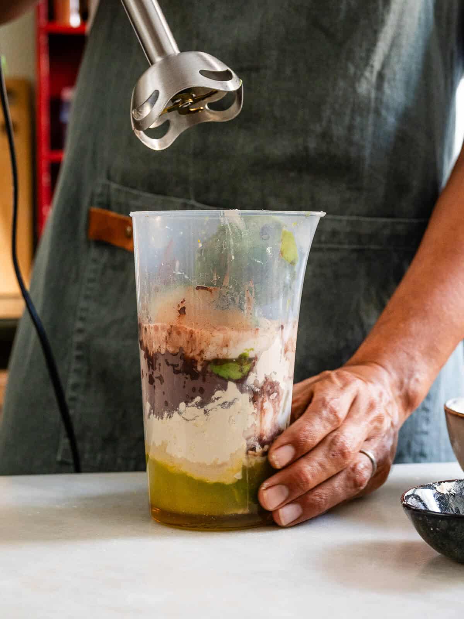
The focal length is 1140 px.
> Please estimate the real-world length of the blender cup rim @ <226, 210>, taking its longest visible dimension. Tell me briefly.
I'd say 4.4 inches.
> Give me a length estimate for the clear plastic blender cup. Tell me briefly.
Maybe 7.4 inches.
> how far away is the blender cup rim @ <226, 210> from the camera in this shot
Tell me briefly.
Close to 25.8 inches.
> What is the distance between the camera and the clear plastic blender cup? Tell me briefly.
Somewhere near 26.1 inches.
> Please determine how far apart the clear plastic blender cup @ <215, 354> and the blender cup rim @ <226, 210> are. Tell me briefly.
That's roughly 3.3 inches.
